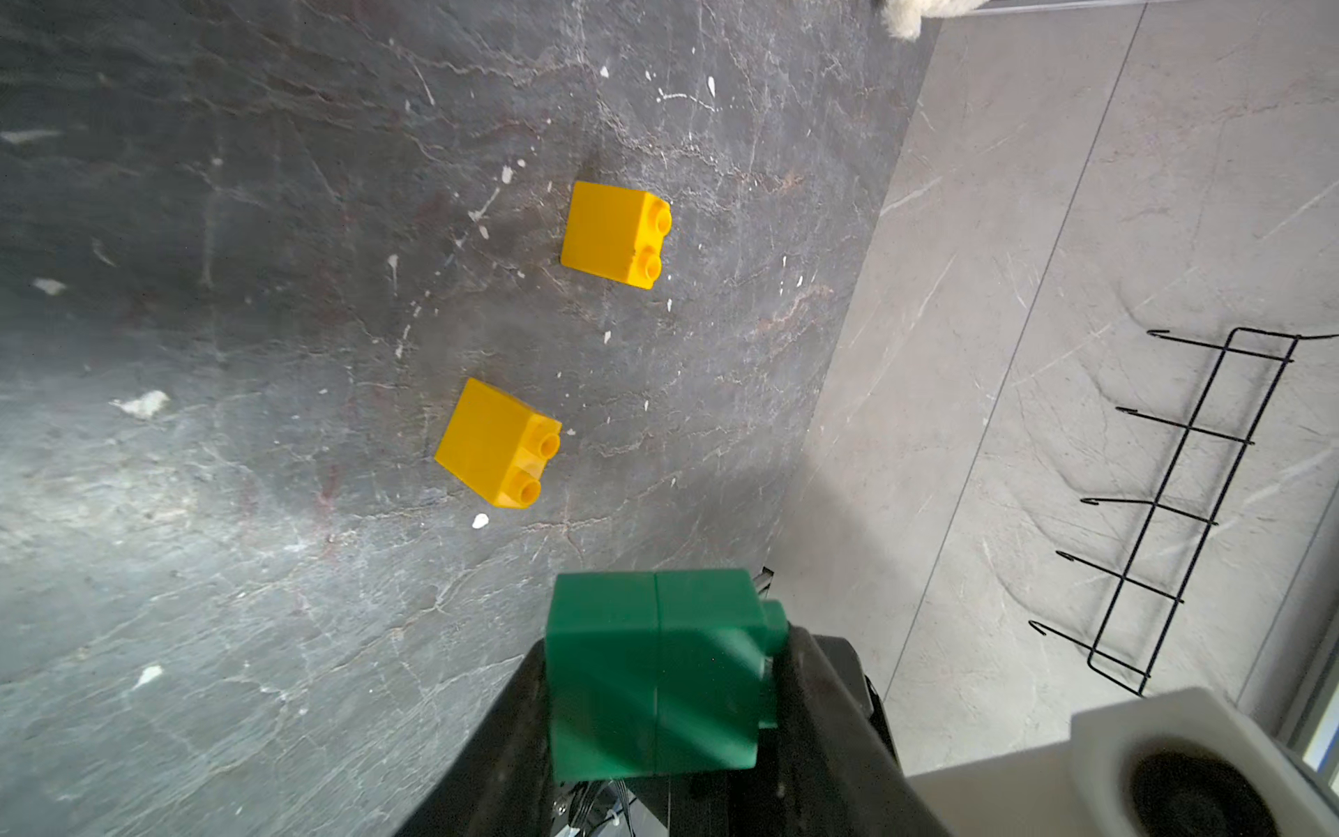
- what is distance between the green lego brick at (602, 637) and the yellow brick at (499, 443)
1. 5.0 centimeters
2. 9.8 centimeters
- 2
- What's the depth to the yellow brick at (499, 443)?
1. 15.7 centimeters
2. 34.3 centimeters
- 1
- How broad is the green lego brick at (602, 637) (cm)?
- 1.8 centimeters.
